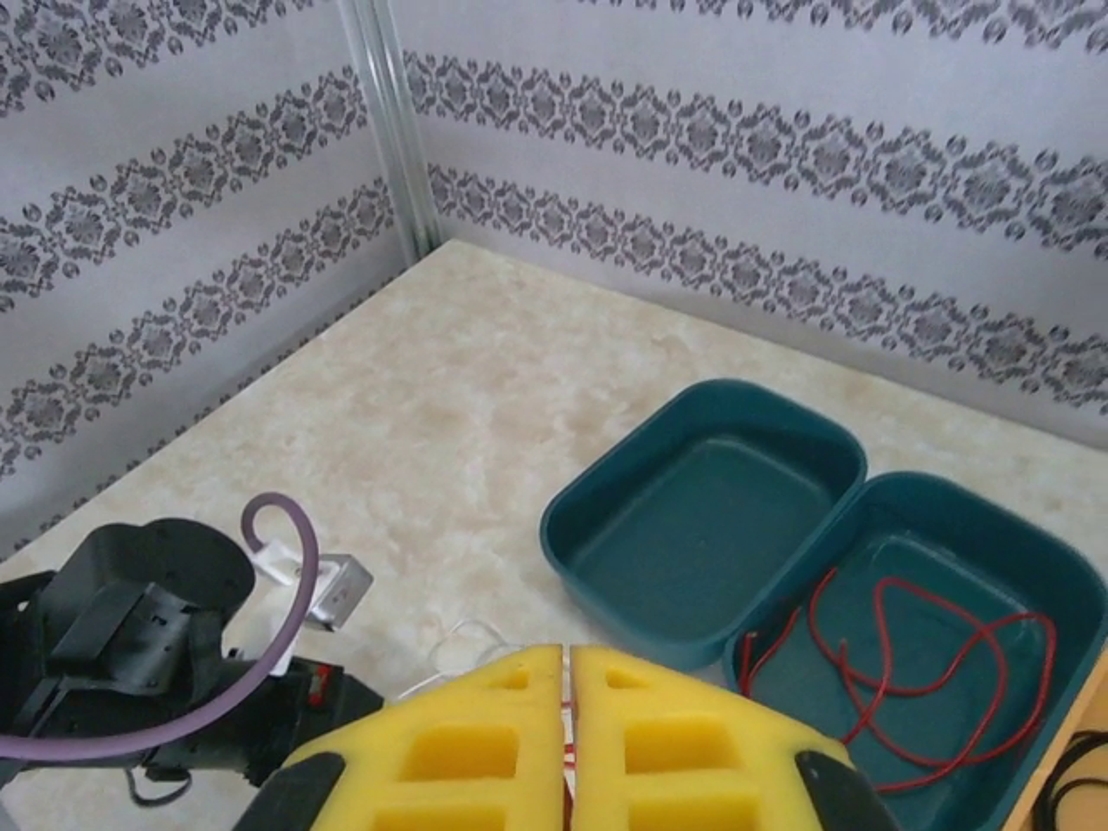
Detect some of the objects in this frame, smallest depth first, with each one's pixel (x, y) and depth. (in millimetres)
- red cord: [866, 693], 454 mm
- teal plastic container: [925, 530], 521 mm
- teal plastic container: [686, 527], 560 mm

